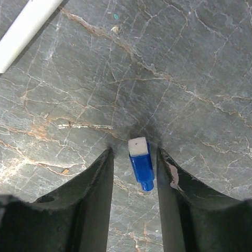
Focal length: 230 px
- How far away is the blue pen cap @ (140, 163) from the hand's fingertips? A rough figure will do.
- 1 cm.
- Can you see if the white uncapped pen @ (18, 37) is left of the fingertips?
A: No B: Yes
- B
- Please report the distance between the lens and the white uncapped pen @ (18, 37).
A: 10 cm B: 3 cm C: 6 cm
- A
